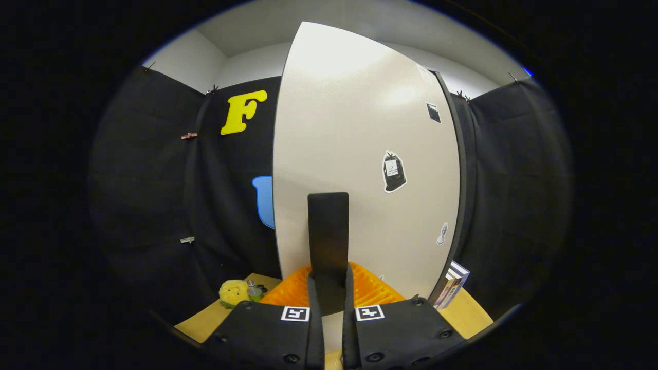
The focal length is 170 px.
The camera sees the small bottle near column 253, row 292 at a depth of 448 millimeters.
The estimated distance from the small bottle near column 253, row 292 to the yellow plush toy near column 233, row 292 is 106 millimeters.
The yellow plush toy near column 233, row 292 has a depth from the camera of 447 millimeters.
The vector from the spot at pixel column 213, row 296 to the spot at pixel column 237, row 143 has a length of 1094 millimeters.
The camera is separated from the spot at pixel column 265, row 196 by 737 millimeters.
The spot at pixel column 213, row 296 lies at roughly 653 millimeters from the camera.
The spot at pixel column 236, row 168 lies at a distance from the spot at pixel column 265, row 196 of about 229 millimeters.
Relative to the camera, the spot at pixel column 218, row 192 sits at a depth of 725 millimeters.
